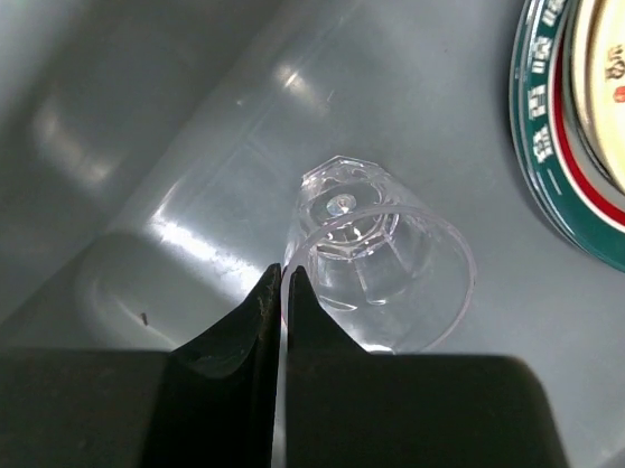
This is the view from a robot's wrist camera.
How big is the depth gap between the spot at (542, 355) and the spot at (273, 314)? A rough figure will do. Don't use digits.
One hundred fifty-one millimetres
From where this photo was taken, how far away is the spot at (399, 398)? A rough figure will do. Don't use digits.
Thirty-two millimetres
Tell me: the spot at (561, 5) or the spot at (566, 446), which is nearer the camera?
The spot at (561, 5)
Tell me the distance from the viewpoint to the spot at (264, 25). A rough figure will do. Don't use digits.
One hundred eighty-eight millimetres
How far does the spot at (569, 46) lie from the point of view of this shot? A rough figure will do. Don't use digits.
One hundred sixty-five millimetres
